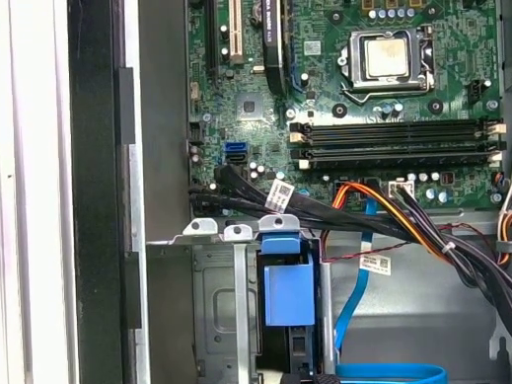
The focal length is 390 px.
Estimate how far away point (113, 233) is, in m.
0.156
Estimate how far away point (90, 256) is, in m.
0.156
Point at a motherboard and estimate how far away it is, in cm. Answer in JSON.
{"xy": [317, 94], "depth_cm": 31.1}
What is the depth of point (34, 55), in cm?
34.2
